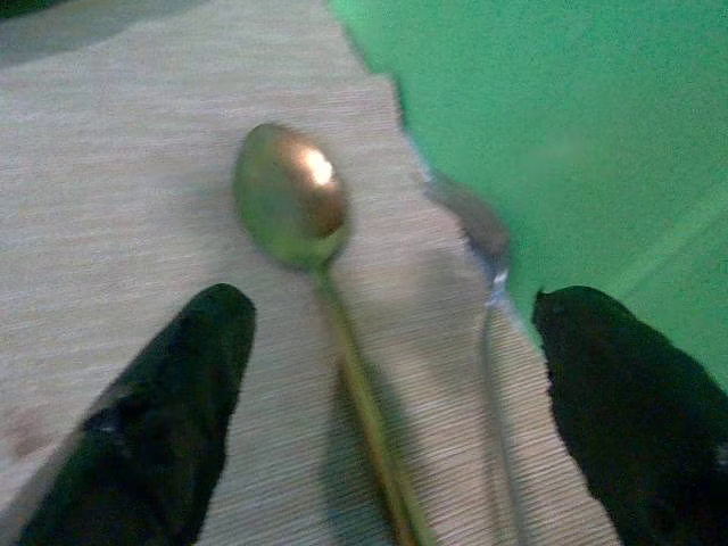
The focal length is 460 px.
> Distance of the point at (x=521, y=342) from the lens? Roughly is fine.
15 cm
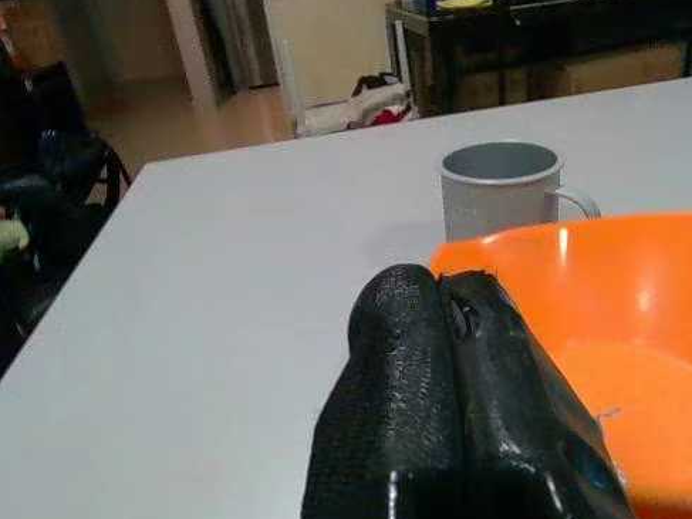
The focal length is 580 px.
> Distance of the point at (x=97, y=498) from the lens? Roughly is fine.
30 cm
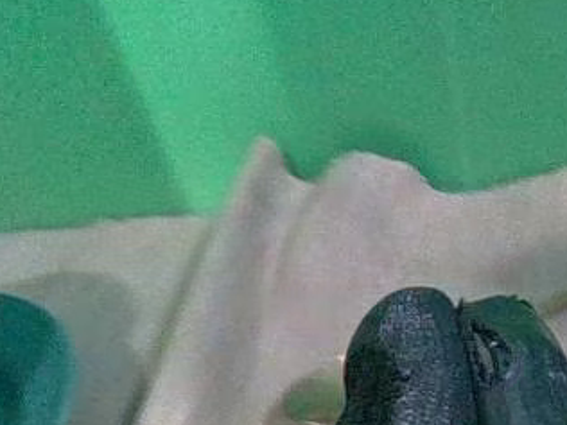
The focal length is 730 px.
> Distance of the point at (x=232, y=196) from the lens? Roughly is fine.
38 cm
